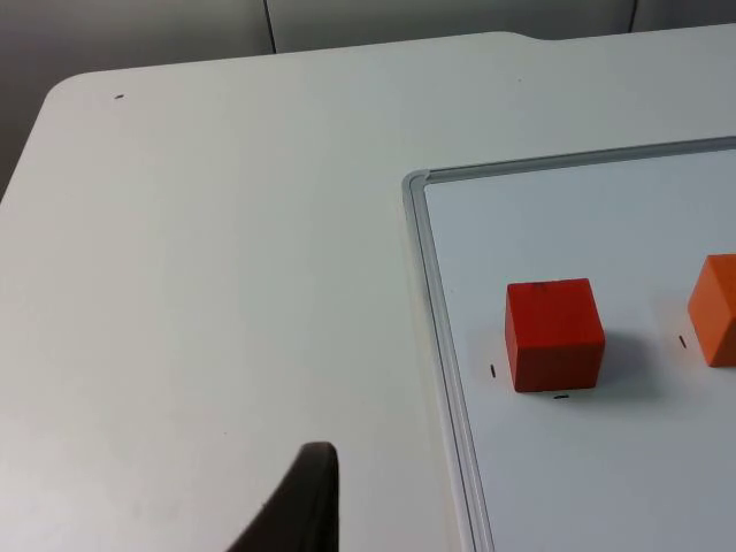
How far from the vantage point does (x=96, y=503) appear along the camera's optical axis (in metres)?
0.43

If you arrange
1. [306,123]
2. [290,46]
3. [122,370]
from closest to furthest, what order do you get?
[122,370], [306,123], [290,46]

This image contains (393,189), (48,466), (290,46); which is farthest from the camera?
(290,46)

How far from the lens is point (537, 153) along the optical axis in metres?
0.61

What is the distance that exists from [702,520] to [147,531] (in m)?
0.31

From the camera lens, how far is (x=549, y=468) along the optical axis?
41.5 centimetres

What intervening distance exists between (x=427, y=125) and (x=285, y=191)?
149mm

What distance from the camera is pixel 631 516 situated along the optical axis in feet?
1.29

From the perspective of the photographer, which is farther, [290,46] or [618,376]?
[290,46]

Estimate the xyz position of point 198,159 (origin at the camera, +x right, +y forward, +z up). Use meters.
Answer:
(-0.158, 0.645, 0.118)

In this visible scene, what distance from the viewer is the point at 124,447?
450 millimetres

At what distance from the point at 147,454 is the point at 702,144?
0.50m

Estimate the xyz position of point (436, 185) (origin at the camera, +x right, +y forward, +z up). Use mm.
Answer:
(54, 588, 86)

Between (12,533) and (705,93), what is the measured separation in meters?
0.65

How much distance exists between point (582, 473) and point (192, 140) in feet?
1.50

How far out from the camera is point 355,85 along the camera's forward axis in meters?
0.71

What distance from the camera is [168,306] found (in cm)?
52.7

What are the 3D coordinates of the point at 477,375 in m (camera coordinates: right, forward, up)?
(0.070, 0.461, -0.057)

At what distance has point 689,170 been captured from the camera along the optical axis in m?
0.57

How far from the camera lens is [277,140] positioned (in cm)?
65.5

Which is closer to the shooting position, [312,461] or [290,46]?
[312,461]

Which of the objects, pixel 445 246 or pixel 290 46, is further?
pixel 290 46

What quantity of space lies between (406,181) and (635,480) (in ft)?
0.99
